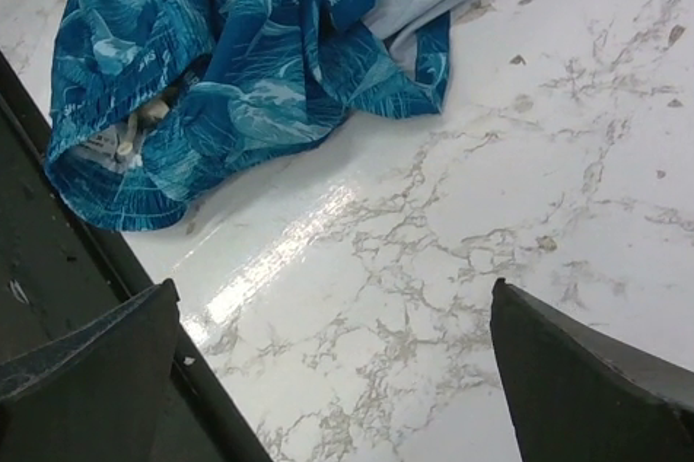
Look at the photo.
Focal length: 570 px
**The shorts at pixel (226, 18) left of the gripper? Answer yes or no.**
Yes.

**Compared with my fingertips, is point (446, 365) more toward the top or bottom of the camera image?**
Bottom.

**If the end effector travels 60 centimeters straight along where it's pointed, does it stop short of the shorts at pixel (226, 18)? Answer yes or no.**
No.

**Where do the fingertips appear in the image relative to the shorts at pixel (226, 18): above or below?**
Below.

